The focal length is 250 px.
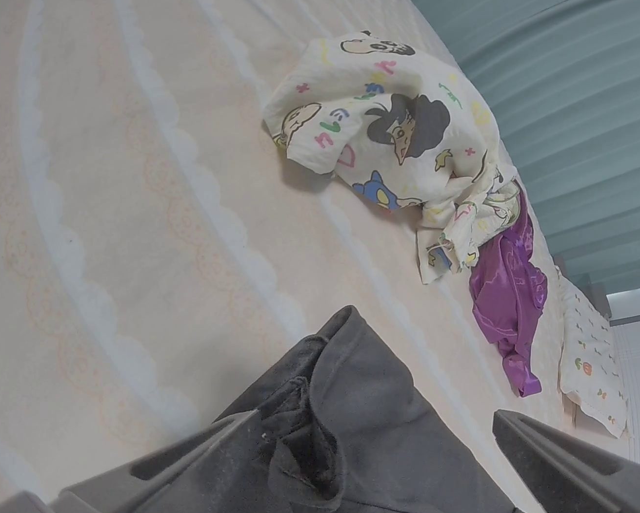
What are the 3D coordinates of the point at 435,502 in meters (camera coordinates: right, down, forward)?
(0.087, 0.205, 0.137)

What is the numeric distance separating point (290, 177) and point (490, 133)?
16.8 centimetres

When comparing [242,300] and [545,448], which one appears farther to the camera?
[242,300]

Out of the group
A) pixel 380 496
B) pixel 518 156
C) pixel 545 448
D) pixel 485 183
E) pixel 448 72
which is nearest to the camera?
pixel 545 448

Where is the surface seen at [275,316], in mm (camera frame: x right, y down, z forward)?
(-26, 33, 141)

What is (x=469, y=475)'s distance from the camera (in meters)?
0.166

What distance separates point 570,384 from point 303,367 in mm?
883

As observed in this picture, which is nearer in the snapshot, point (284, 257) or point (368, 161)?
point (284, 257)

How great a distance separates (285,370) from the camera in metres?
0.129

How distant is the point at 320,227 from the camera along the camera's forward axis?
0.590ft

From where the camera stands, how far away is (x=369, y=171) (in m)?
0.186

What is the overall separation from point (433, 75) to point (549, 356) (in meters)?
0.732

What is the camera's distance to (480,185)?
7.58 inches

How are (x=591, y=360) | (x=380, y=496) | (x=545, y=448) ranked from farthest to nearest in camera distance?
(x=591, y=360)
(x=380, y=496)
(x=545, y=448)

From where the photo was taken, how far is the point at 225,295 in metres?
0.131

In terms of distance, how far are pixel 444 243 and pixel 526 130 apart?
148.1cm

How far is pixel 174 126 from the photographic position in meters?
0.142

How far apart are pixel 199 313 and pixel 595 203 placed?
5.818ft

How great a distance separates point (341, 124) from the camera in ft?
0.467

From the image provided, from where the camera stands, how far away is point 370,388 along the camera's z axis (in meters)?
0.141

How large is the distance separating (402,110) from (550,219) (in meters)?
1.636

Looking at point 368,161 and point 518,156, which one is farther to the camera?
point 518,156

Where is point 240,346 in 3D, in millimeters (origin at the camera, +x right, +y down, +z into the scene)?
(-42, 45, 126)
